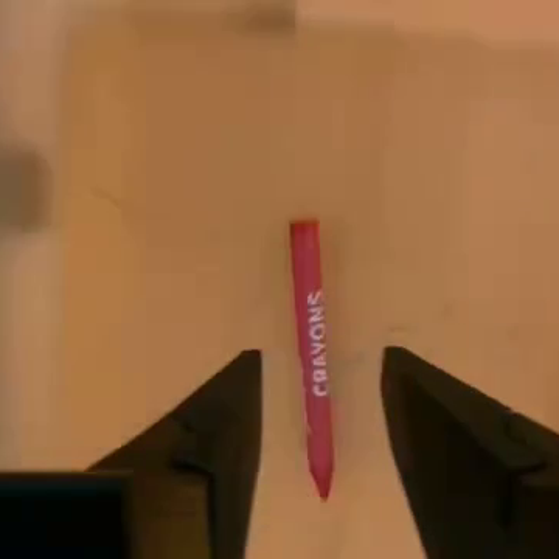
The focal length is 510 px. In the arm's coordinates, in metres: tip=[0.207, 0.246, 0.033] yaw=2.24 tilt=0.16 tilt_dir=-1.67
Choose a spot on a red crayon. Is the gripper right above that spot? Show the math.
Red crayon: pixel (311, 350)
Where the gripper would land: (323, 326)
Error right in the image ≈ -0.003 m
Error up in the image ≈ -0.007 m
Image right, in the arm's axes = (cos(yaw), sin(yaw)) = (cos(2.24), sin(2.24)) = (-0.620, 0.784)
Image up, in the arm's axes = (-sin(yaw), cos(yaw)) = (-0.784, -0.620)
Move = error right × image right + error up × image up = -0.003 × (-0.620, 0.784) + (-0.007) × (-0.784, -0.620) = (0.007, 0.002) m
New position = tip + move = (0.207, 0.246) + (0.007, 0.002) = (0.214, 0.248) m
Distance to move = √(0.007² + 0.002²) = 0.007 m
Lined up (within 0.02 m)? 0.007 < 0.02, so yes
